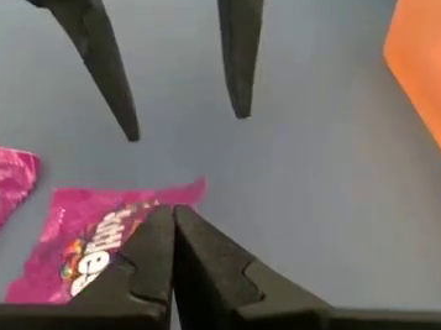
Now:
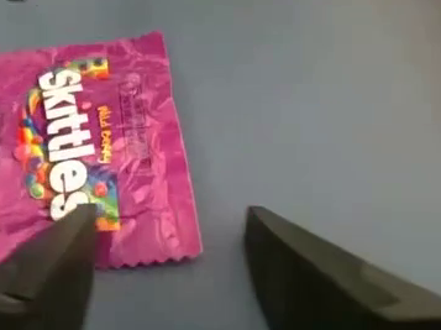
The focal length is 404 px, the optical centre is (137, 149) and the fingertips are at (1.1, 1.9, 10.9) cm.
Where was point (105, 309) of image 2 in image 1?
out of view
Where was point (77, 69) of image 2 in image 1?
[133, 207]
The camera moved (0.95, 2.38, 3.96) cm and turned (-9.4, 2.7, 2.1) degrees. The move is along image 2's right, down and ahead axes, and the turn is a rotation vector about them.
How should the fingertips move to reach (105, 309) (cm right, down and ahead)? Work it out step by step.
Match in image 1: out of view, so can't triangulate
Depth ≈ 10.5 cm
Right of the camera = (x - centre x) * depth / focal length = (105 - 137) * 10.5 / 404 = -0.8 cm
Down from the camera = (y - centre y) * depth / focal length = (309 - 149) * 10.5 / 404 = 4.2 cm
From the fingertips = (right, down, depth) - fingertips = (-0.8, 4.2, 10.5) - (1.1, 1.9, 10.9) = (-1.9, 2.3, -0.4) cm
Is that point where the fingertips would close? no
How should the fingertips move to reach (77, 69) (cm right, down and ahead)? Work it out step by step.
Match in image 1: (133, 207)
Lens distortion: small
With the camera's turn undone = (133, 207) rotated by (9.4, -2.7, -2.1) degrees = (115, 141)
Parallax in y = 141 - 69 = 72 px
Pixels from centre = 141 - 149 = -8 px
Depth = (focal length * move down - pixels from centre * move ahead) / parallax = (404 * 2.38 - (-8) * 3.96) / 72 = (961.52 - (-31.68)) / 72 = 993.2 / 72 = 13.8 cm
Right of the camera = (x - centre x) * depth / focal length = (77 - 137) * 13.8 / 404 = -2.0 cm
Down from the camera = (y - centre y) * depth / focal length = (69 - 149) * 13.8 / 404 = -2.7 cm
From the fingertips = (right, down, depth) - fingertips = (-2.0, -2.7, 13.8) - (1.1, 1.9, 10.9) = (-3.1, -4.6, 2.9) cm
Is that point where the fingertips would close? no
